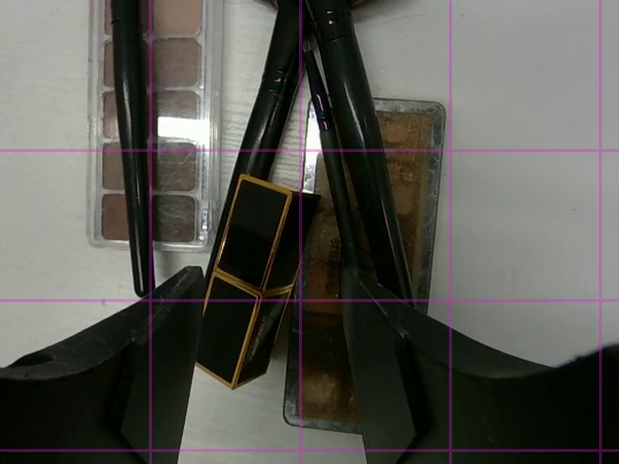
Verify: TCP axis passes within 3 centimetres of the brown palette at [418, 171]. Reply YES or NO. NO
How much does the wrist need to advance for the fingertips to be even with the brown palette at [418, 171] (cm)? 4
